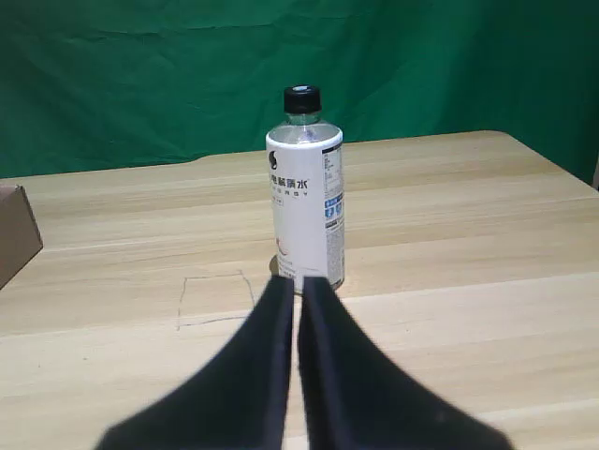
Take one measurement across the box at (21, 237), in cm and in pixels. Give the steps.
Physical size: about 8.9 cm
Endpoints: (21, 187), (21, 269)
Size in pixels = 269 - 187 = 82 px
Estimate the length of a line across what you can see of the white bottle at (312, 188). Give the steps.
Physical size: about 6.2 cm
Endpoints: (272, 190), (343, 188)
Size in pixels = sqrt((343 - 272)^2 + (190 - 188)^2) = 71 px
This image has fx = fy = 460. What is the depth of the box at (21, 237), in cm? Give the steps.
Depth = focal length * physical size / size in pixels = 460 * 8.9 / 82 = 49.9 cm
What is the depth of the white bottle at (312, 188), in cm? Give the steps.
Depth = focal length * physical size / size in pixels = 460 * 6.2 / 71 = 40.2 cm
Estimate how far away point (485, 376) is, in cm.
34.1
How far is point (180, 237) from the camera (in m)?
0.545
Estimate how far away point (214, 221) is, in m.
0.575
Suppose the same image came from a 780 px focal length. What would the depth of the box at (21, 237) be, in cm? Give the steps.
Depth = focal length * physical size / size in pixels = 780 * 8.9 / 82 = 84.7 cm
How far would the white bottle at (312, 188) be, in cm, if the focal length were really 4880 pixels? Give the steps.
Depth = focal length * physical size / size in pixels = 4880 * 6.2 / 71 = 426.1 cm
